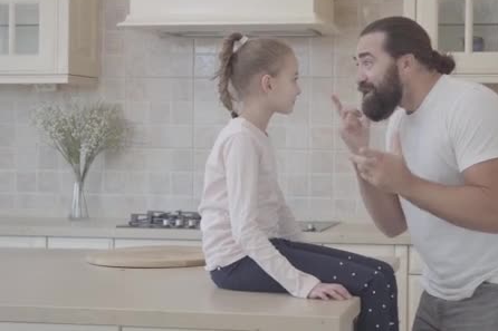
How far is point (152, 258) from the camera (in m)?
2.45
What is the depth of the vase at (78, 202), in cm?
414.5
